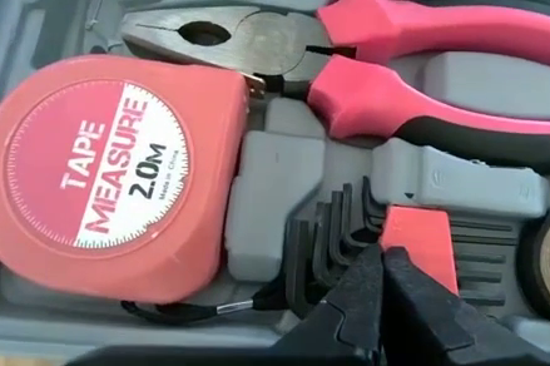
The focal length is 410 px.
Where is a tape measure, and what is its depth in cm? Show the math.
Pixel: (107, 159)
Edges: (87, 293), (123, 56)
Span in the image = √((123 - 87)² + (293 - 56)²) = 240 px
Real span ≈ 6.2 cm
Depth = focal length · real span / span in the image = 410 · 6.2 / 240 = 10.6 cm
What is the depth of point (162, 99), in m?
0.108
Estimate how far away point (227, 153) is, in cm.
10.9
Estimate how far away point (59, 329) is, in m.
0.104
